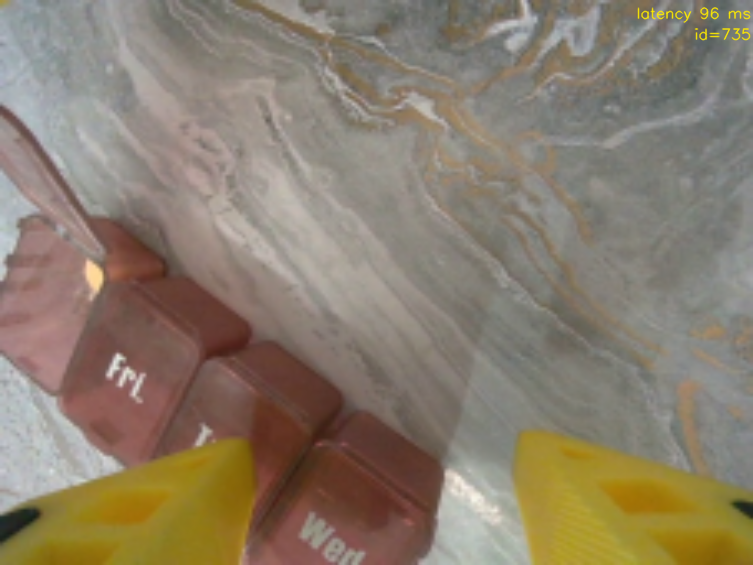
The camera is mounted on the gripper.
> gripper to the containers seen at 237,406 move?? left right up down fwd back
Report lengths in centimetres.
3.0cm left, 0.8cm up, 0.5cm forward
